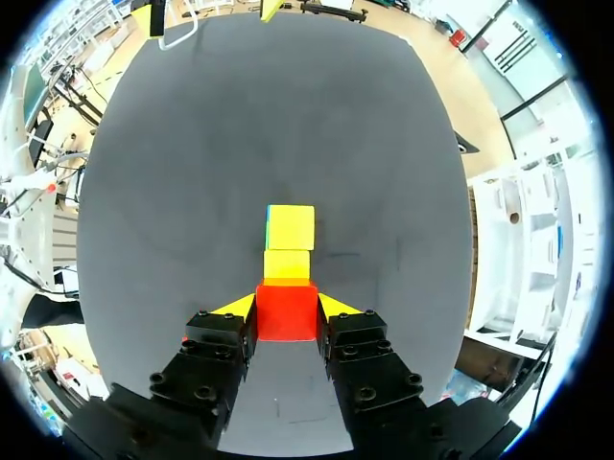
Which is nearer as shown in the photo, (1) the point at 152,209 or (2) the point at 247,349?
(2) the point at 247,349

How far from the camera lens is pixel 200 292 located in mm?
202

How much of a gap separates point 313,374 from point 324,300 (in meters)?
0.177

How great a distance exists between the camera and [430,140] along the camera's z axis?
0.254m

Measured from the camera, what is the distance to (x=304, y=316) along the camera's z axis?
0.106m

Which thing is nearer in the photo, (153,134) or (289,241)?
(289,241)

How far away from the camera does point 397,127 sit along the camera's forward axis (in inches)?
9.83

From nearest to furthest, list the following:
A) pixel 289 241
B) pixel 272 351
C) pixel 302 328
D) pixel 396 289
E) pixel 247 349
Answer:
pixel 247 349 → pixel 302 328 → pixel 289 241 → pixel 272 351 → pixel 396 289

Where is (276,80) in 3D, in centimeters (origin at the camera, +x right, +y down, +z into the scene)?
(-2.6, -20.8, 24.2)

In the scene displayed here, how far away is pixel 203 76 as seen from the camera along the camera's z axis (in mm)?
233

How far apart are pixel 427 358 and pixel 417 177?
0.281 m

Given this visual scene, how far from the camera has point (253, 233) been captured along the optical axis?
215mm

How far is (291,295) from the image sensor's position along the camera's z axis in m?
0.107

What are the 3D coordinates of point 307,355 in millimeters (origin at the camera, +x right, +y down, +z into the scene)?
(15, 156, 204)

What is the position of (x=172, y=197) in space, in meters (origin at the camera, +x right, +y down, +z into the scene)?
(-0.146, -0.031, 0.211)

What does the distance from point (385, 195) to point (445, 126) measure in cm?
22.5

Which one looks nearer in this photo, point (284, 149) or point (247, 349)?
point (247, 349)

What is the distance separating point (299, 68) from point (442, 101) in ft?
0.988

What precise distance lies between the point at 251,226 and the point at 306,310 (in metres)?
0.130

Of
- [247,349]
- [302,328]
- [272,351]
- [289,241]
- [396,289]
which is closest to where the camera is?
[247,349]

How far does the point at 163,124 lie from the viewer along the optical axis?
0.219m

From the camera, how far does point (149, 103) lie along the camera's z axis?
22.0 cm

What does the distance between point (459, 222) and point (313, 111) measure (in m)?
0.277
